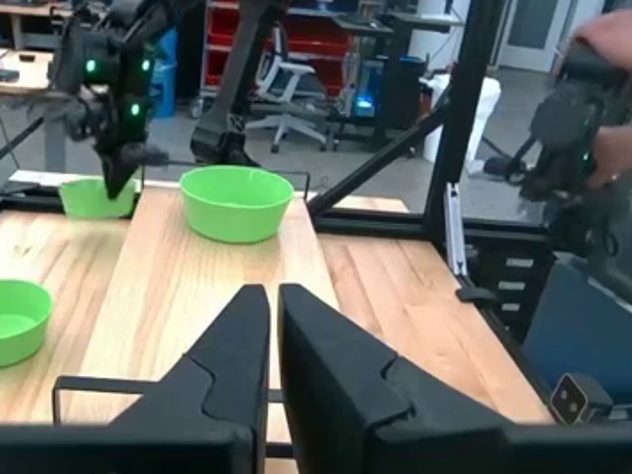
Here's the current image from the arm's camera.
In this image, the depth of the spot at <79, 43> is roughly sixty-three centimetres.
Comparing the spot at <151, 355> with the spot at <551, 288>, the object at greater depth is the spot at <551, 288>.
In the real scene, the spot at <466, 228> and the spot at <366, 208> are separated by seventeen centimetres, point to point.
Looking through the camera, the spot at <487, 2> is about eighty-five centimetres away.
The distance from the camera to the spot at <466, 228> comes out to one hundred centimetres.
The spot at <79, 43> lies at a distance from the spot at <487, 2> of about fifty-seven centimetres.
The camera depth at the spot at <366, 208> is one hundred six centimetres.
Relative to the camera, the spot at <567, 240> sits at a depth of one hundred five centimetres.
